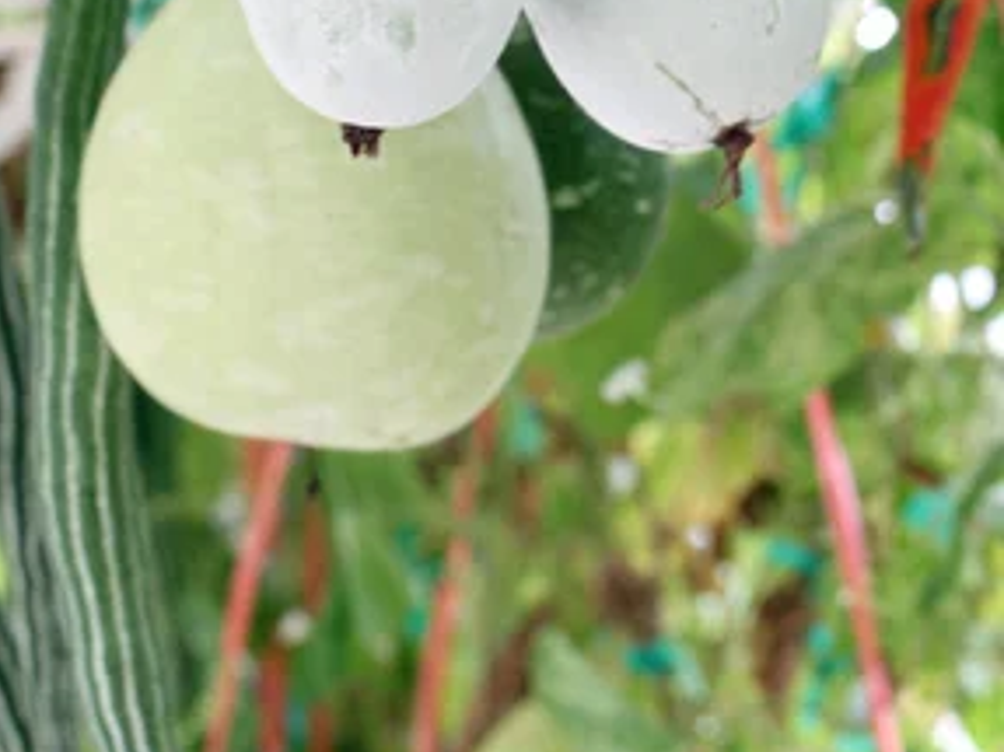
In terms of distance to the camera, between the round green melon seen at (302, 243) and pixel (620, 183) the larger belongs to pixel (620, 183).
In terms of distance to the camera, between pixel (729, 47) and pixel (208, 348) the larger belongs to pixel (208, 348).
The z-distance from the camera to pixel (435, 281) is 2.4 metres.
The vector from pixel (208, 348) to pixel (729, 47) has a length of 0.5 metres.
